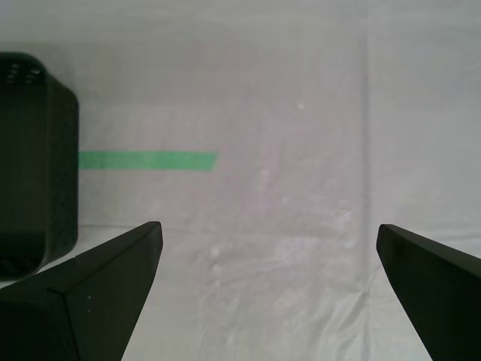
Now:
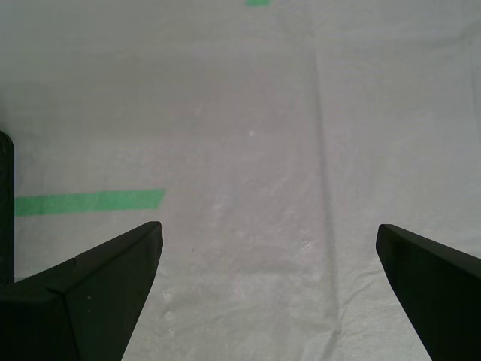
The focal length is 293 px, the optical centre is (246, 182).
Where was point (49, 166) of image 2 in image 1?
[110, 124]
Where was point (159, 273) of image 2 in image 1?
[209, 229]
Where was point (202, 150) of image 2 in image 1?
[254, 119]
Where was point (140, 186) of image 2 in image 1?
[194, 149]
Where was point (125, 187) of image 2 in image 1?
[181, 149]
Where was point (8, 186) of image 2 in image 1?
[74, 140]
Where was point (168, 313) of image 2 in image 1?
[215, 266]
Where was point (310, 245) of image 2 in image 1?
[348, 214]
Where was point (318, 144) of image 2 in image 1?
[362, 121]
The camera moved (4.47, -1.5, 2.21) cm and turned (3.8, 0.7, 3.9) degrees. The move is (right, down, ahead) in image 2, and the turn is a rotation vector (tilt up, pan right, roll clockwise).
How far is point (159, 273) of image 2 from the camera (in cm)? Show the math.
In image 1: (209, 229)
Lens distortion: small
Corrected for the turn = (209, 229) rotated by (-3.8, -0.7, -3.9) degrees = (209, 252)
Parallax in x = 209 − 159 = 50 px
Pixels from centre = 209 − 246 = -37 px
Depth = (focal length × move right − pixels from centre × move ahead) ÷ parallax = (293 × 4.47 − (-37) × 2.21) ÷ 50 = (1309.71 − (-81.77)) ÷ 50 = 1391.48 ÷ 50 = 27.8 cm
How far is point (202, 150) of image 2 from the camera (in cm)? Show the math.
In image 1: (254, 119)
Lens distortion: small
Corrected for the turn = (254, 119) rotated by (-3.8, -0.7, -3.9) degrees = (247, 139)
Parallax in x = 247 − 202 = 45 px
Pixels from centre = 247 − 246 = 1 px
Depth = (focal length × move right − pixels from centre × move ahead) ÷ parallax = (293 × 4.47 − 1 × 2.21) ÷ 45 = (1309.71 − 2.21) ÷ 45 = 1307.5 ÷ 45 = 29.1 cm
